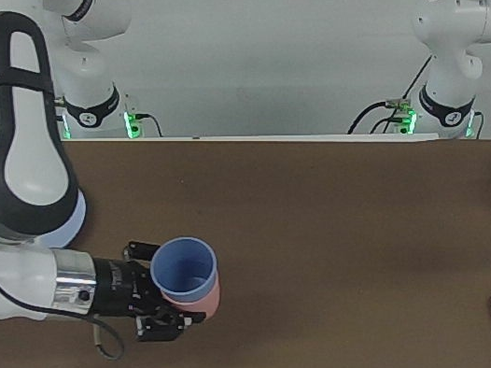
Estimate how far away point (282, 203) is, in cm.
114.6
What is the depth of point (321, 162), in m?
1.215
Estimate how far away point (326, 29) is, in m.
1.737
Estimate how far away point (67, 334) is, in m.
0.969
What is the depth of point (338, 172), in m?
1.201
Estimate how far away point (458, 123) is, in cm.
132.8
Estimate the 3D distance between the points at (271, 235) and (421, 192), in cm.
32.7
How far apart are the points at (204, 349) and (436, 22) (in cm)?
76.2
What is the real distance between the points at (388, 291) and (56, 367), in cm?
58.1
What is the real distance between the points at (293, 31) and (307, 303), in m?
1.048
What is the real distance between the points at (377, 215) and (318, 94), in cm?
92.5
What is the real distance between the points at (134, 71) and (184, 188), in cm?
83.1
